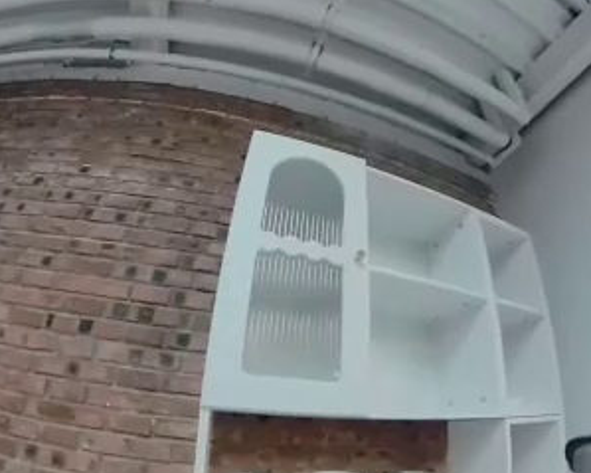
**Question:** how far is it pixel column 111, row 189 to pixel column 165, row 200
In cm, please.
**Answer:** ~19.7 centimetres.

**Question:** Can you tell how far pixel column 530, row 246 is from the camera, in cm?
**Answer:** ~92.4 centimetres.

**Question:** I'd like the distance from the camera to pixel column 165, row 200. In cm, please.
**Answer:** ~99.4 centimetres.

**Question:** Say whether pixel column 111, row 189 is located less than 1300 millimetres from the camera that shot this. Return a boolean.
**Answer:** True

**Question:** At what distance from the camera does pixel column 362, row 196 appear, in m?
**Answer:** ~0.744 metres.

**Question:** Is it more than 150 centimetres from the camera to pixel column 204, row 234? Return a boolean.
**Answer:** False

